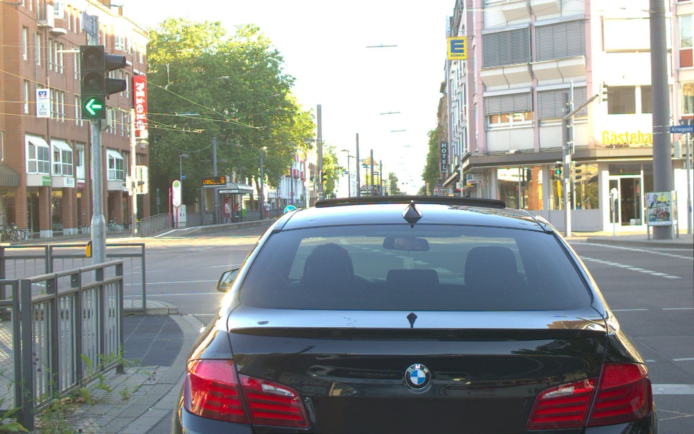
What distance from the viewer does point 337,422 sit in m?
3.87

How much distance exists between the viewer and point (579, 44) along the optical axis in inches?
2238

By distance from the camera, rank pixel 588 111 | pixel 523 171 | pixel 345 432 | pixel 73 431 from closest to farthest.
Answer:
pixel 345 432
pixel 73 431
pixel 588 111
pixel 523 171

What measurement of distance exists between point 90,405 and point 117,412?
355 millimetres

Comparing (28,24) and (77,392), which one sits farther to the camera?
(28,24)

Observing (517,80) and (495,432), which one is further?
(517,80)

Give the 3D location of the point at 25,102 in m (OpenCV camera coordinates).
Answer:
(-19.43, -6.62, 75.31)

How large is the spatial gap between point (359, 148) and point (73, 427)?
68628mm

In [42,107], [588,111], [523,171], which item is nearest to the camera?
[588,111]

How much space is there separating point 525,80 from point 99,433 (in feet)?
174

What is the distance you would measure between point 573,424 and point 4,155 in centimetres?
6961

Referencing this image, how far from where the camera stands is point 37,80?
7712 cm

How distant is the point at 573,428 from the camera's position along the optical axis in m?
3.88

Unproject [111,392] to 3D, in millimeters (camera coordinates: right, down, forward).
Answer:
(-1710, 1308, 9067)

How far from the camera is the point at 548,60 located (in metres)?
58.0

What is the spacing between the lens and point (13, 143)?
7451 cm

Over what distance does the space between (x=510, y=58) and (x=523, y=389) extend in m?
61.7

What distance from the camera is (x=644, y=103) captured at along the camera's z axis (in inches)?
2461

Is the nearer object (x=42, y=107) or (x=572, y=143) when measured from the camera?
(x=572, y=143)

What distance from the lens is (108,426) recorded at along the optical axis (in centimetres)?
808

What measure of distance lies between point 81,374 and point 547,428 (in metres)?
5.67

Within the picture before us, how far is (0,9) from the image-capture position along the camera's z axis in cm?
7022

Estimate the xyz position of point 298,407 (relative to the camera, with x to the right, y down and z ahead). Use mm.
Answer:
(-144, 604, 3876)
